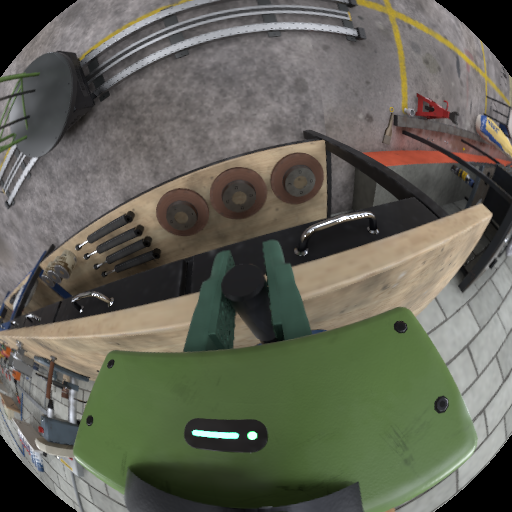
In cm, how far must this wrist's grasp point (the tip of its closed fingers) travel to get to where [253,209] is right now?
67.9

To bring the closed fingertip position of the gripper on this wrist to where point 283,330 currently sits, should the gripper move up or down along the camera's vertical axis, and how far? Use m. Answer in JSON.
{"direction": "down", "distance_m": 0.032}

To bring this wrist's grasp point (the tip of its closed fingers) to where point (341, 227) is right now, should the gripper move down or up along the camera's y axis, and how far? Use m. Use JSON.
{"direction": "up", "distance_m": 0.041}

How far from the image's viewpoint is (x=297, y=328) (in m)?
0.06

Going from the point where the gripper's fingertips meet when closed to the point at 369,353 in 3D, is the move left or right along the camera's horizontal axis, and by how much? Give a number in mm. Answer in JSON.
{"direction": "right", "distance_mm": 32}

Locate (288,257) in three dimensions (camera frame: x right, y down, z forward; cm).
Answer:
(4.6, 0.2, 26.6)

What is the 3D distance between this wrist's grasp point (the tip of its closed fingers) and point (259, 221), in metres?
0.74

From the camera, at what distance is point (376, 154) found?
0.86m

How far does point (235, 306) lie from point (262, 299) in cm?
1.4

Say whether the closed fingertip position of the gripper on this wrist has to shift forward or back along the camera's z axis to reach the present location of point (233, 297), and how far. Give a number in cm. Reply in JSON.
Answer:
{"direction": "back", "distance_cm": 6.3}

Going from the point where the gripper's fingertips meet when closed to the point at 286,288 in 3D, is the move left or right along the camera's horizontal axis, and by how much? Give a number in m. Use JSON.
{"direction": "right", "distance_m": 0.018}

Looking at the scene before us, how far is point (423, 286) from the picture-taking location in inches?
9.43

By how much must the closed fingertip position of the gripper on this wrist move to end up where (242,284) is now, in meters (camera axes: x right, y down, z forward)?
(-0.002, 0.019, -0.060)

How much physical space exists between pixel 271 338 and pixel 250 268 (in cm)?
6.5

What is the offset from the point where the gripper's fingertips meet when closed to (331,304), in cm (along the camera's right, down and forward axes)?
(8.5, 5.7, 3.8)

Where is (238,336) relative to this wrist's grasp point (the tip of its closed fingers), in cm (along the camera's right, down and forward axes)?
(-1.5, 9.8, 5.5)

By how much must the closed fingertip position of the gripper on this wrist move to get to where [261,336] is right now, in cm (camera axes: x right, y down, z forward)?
(0.8, 6.1, -2.5)

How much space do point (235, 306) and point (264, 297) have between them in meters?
0.01

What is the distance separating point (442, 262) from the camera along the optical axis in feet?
0.63

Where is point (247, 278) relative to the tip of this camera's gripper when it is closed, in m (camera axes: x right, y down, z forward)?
(0.001, 0.016, -0.058)
